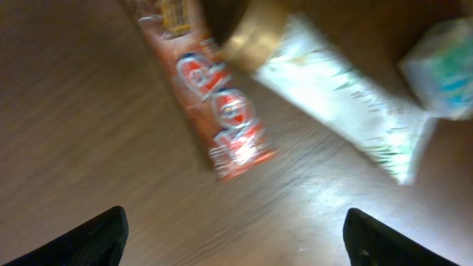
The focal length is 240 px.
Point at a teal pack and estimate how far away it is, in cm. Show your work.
Position in the image: (443, 66)
Edges: (436, 25), (436, 115)
Span in the image = 115 − 25 = 90 px
Real span ≈ 8.4 cm
Distance = focal length × real span ÷ span in the image = 240 × 8.4 ÷ 90 = 22.4 cm
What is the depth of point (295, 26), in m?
0.159
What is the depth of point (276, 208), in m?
0.224
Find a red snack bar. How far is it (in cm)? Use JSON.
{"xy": [221, 111], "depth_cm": 18.2}
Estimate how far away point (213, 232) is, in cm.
21.6
